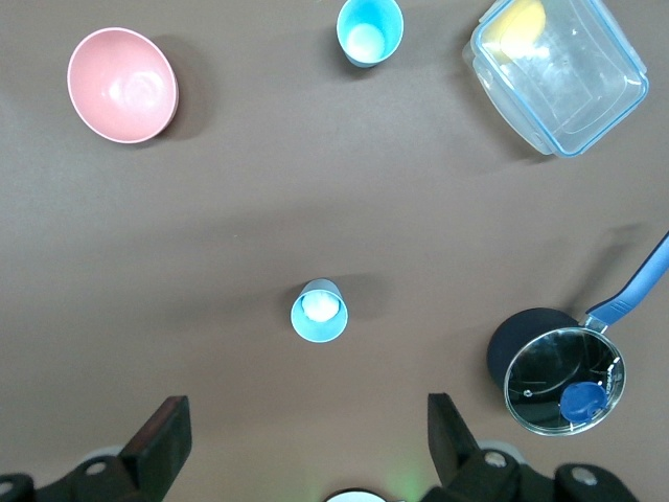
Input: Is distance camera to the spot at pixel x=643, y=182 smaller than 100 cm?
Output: Yes
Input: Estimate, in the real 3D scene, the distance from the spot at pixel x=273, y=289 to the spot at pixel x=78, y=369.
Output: 35.1 cm
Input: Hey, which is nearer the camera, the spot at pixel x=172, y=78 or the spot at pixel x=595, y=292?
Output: The spot at pixel x=172, y=78
